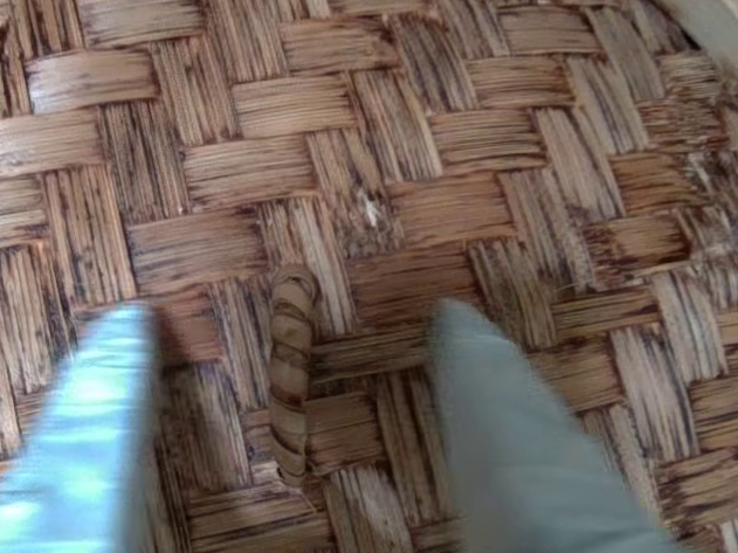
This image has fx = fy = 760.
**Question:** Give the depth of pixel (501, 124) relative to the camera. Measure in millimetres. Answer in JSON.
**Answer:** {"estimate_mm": 158}

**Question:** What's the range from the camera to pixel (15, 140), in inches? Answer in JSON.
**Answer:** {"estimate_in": 5.1}

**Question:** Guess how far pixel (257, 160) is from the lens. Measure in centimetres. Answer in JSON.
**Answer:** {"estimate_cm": 13.9}

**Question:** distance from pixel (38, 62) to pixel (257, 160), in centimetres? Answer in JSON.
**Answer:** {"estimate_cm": 4.4}

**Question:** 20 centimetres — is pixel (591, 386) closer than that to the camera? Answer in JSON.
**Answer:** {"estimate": true}

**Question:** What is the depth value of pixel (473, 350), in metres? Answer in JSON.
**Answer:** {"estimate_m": 0.130}

